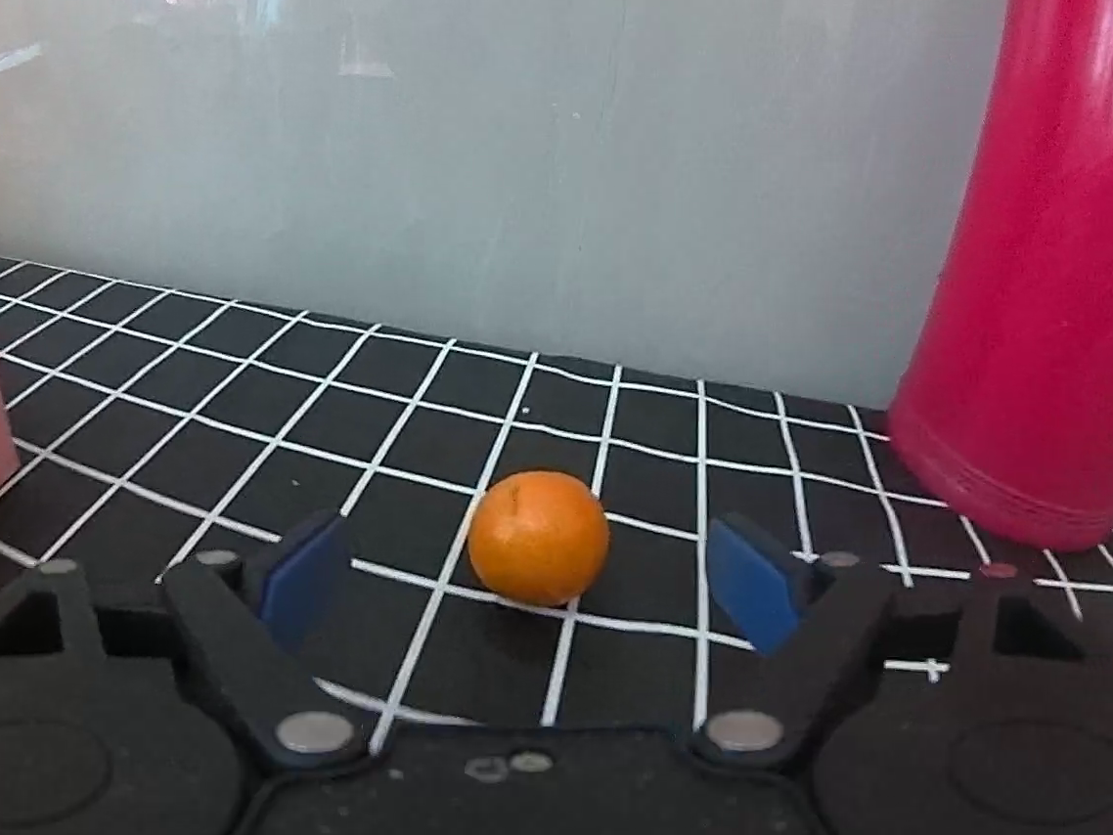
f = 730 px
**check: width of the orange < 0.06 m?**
yes

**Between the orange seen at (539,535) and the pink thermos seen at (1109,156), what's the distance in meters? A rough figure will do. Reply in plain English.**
Estimated: 0.24 m.

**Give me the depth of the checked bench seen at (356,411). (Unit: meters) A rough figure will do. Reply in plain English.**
Looks like 0.28 m.

